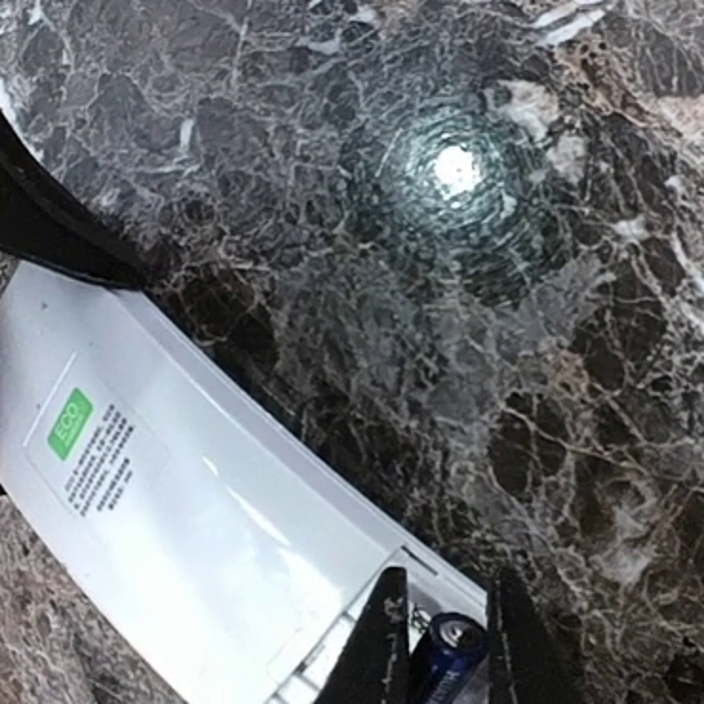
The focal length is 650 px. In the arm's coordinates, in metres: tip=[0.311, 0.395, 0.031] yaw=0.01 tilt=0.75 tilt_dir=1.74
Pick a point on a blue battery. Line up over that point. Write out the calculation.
Blue battery: pixel (453, 645)
Going straight down, the gripper lands at: (465, 571)
Gap right in the image ≈ 0.004 m
Gap up in the image ≈ -0.002 m
Image right, in the arm's axes = (cos(yaw), sin(yaw)) = (cos(0.01), sin(0.01)) = (1.000, 0.010)
Image up, in the arm's axes = (-sin(yaw), cos(yaw)) = (-0.010, 1.000)
Move = gap right × image right + gap up × image up = 0.004 × (1.000, 0.010) + (-0.002) × (-0.010, 1.000) = (0.004, -0.002) m
Goal = tip + move = (0.311, 0.395) + (0.004, -0.002) = (0.315, 0.393) m
Length of the move = √(0.004² + (-0.002)²) = 0.004 m
Lined up before the move (within 0.02 m)? 0.004 < 0.02, so yes
